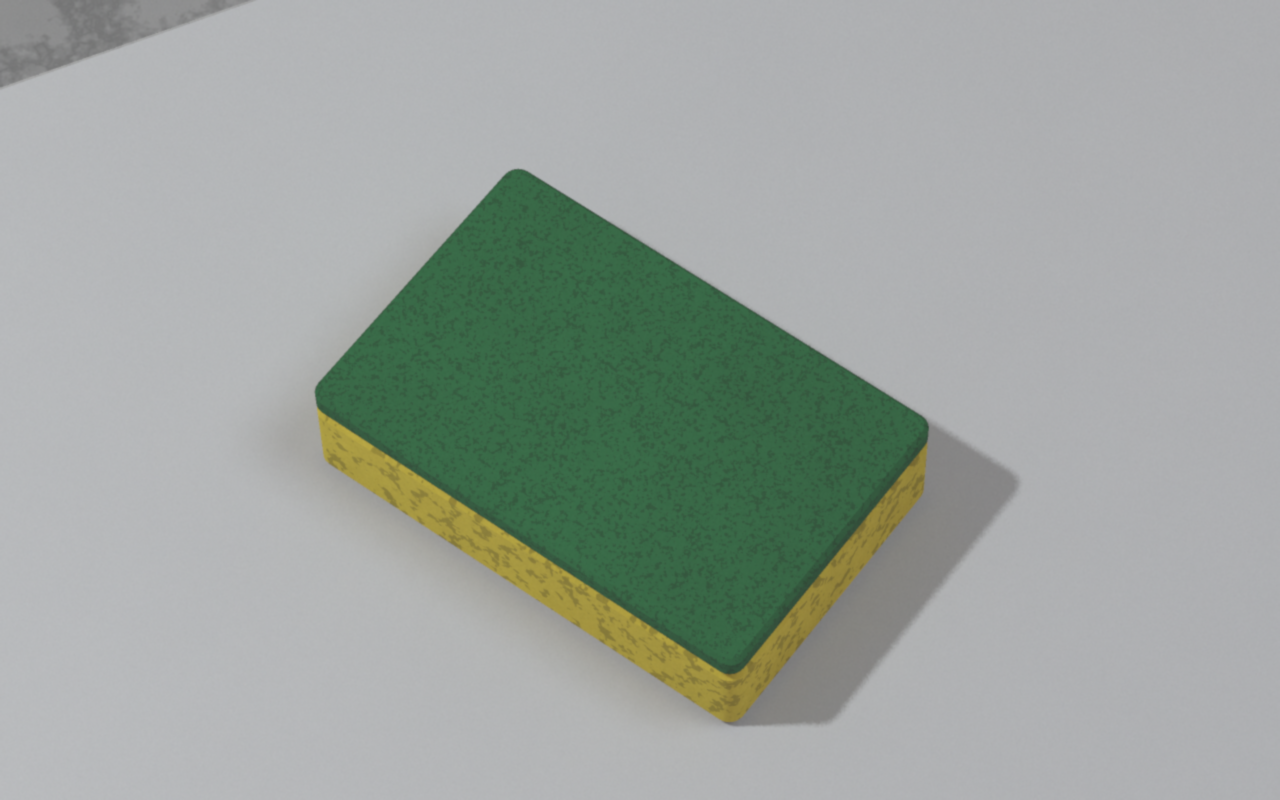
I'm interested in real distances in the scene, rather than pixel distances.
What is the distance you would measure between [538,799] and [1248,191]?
21.6 centimetres

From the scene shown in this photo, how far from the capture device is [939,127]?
106.4 centimetres

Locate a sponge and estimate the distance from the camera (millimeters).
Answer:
[623,442], 990 millimeters

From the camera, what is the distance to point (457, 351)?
100.2 cm

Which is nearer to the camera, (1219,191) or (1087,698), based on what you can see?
(1087,698)

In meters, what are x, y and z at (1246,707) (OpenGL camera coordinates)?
(0.127, -0.064, -0.990)

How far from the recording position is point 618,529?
0.980 meters

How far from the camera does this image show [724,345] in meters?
1.002

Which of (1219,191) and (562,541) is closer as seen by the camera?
(562,541)

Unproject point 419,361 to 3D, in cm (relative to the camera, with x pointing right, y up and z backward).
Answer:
(-4.7, 0.8, -100.1)

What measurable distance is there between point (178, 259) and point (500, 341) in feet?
0.289

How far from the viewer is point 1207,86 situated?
3.507ft

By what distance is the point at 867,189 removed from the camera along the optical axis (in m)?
1.056

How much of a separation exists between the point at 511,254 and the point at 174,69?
0.108 m

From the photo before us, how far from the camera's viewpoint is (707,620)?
96.9 cm

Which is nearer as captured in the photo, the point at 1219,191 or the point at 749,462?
the point at 749,462

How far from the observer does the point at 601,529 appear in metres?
0.980

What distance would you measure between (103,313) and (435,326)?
0.083m
